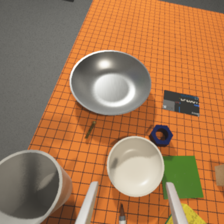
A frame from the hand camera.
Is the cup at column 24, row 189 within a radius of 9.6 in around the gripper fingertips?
yes
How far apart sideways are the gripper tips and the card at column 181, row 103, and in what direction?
right 11.2 cm
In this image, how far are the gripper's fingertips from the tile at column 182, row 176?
17.5 cm
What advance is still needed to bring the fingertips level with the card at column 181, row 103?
23.2 cm
